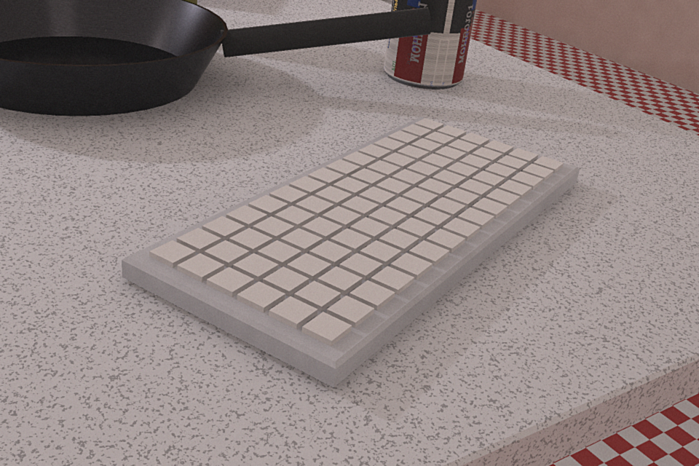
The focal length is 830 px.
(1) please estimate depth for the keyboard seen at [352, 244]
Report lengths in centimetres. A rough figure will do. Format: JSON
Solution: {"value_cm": 44}
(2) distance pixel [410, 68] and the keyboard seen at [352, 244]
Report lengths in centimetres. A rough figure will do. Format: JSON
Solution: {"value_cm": 33}
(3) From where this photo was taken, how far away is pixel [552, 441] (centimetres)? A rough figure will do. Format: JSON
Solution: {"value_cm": 37}
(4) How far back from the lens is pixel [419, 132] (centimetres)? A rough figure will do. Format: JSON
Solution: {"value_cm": 60}
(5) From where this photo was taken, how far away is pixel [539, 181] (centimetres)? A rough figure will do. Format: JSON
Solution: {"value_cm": 54}
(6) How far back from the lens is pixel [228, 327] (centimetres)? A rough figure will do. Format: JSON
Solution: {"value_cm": 38}
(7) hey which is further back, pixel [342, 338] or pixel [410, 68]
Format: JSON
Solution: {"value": "pixel [410, 68]"}
